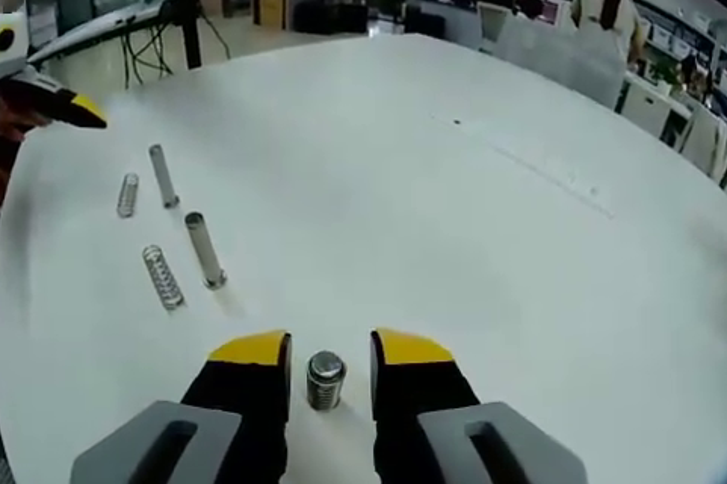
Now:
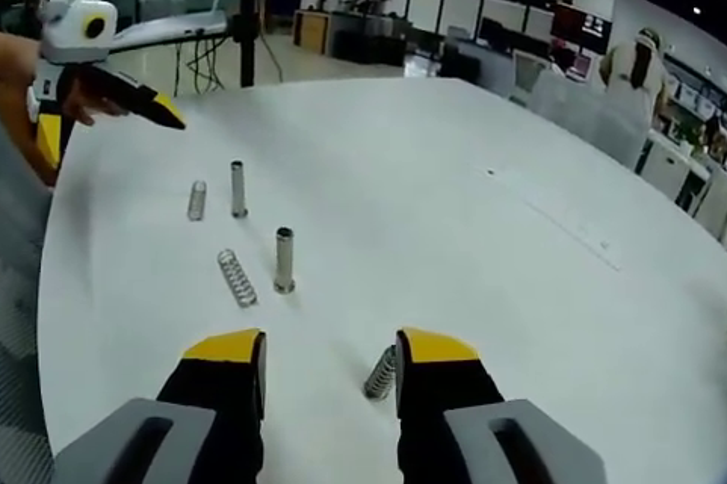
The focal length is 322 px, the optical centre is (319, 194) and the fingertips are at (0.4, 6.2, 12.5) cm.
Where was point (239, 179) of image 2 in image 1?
[162, 166]
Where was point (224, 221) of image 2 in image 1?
[155, 214]
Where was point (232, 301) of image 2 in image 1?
[158, 303]
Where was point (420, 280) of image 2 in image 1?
[381, 254]
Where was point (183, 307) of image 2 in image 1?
[117, 314]
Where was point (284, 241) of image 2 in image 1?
[195, 228]
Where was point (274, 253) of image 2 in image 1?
[191, 244]
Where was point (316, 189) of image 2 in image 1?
[269, 164]
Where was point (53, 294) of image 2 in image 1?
[1, 315]
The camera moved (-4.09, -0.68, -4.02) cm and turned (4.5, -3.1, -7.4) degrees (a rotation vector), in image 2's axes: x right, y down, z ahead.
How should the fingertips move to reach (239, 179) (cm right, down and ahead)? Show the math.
In image 1: (162, 166)
Lens distortion: too large to triangulate
Estimated depth ≈ 28.9 cm
Right of the camera = (x - centre x) × depth / focal length = (239 - 319) × 28.9 / 322 = -7.2 cm
Down from the camera = (y - centre y) × depth / focal length = (179 - 194) × 28.9 / 322 = -1.3 cm
From the fingertips = (right, down, depth) - fingertips = (-7.2, -1.3, 28.9) - (0.4, 6.2, 12.5) = (-7.6, -7.5, 16.4) cm
Between the fingers? no
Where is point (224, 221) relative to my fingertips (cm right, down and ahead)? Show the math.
In image 1: (155, 214)
Lens distortion: too large to triangulate
Estimated depth ≈ 30.6 cm
Right of the camera ≈ -9.3 cm
Down from the camera ≈ 2.7 cm
From the fingertips = (right, down, depth) - fingertips = (-9.3, 2.7, 30.6) - (0.4, 6.2, 12.5) = (-9.7, -3.5, 18.1) cm
Between the fingers? no
